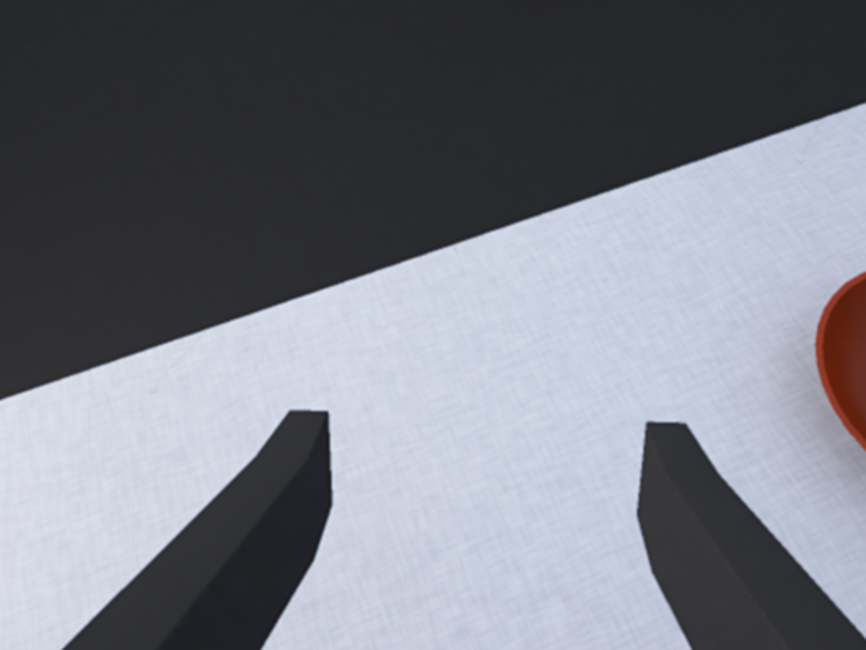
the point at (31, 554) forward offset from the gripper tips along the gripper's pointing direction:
11.9 cm
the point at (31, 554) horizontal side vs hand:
Left
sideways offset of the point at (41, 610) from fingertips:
Left: 17.5 cm
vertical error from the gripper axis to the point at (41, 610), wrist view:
Down: 13.8 cm
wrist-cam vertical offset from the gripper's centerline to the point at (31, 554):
Down: 12.6 cm
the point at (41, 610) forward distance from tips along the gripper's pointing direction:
10.3 cm
